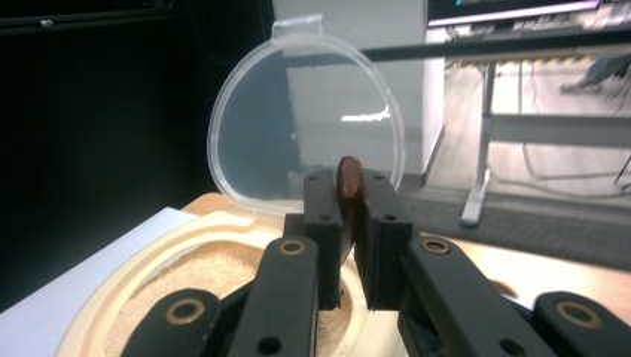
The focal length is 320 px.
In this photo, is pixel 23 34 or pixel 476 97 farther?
pixel 476 97

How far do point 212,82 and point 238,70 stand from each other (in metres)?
1.290

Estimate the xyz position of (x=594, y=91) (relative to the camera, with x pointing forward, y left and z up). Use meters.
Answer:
(2.275, -1.981, 0.613)

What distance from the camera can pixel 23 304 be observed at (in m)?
0.431

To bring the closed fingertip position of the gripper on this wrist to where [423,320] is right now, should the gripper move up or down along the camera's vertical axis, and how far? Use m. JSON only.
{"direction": "down", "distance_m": 0.023}

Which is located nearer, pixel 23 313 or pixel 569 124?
pixel 23 313

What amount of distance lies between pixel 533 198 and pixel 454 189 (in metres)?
0.376

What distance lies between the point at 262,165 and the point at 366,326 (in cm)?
14.6

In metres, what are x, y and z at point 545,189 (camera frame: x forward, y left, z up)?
(1.702, -1.222, -0.062)

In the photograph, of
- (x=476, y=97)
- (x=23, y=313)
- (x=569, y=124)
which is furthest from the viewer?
(x=476, y=97)

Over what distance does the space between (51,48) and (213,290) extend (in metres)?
1.116

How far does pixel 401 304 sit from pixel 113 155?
1310mm

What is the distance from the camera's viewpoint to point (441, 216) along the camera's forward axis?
1602mm

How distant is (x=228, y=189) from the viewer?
267 millimetres

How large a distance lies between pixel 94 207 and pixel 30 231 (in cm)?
18.6

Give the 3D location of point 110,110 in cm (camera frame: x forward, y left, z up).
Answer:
(112.0, 71.1, 23.4)

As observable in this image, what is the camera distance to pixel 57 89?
38.40 inches

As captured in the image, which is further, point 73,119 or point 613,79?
point 613,79

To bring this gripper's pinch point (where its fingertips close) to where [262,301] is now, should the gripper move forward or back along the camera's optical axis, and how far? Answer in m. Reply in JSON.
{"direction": "back", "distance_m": 0.057}

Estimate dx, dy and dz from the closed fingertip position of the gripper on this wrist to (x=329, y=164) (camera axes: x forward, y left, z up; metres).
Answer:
(0.114, -0.001, 0.016)

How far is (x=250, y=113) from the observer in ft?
0.861

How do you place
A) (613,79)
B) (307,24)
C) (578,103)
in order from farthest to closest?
(613,79) > (578,103) > (307,24)

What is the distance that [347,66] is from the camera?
20.7 cm

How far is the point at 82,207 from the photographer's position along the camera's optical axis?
1.088 m

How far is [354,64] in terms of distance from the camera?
0.668 ft

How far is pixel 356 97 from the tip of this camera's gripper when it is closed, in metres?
0.112

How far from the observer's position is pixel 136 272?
0.223 meters
